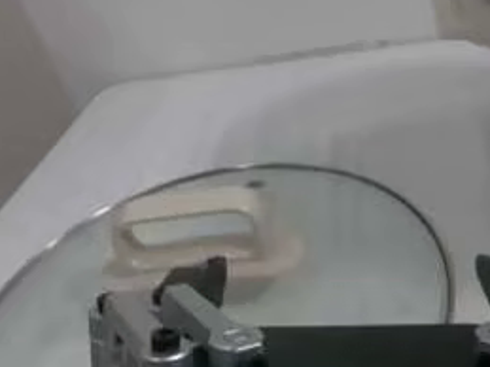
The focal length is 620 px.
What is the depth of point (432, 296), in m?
0.343
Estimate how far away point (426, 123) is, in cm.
51.9
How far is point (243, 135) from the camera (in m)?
0.552
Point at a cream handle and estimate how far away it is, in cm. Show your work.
Position in the image: (214, 201)
Edges: (113, 236), (267, 219)
Size in pixels = √((267 − 113)² + (236 − 219)²) = 155 px
True size ≈ 8.7 cm
Depth = focal length × true size / size in pixels = 620 × 8.7 / 155 = 34.8 cm
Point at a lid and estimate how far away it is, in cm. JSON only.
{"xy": [333, 248], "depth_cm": 39.0}
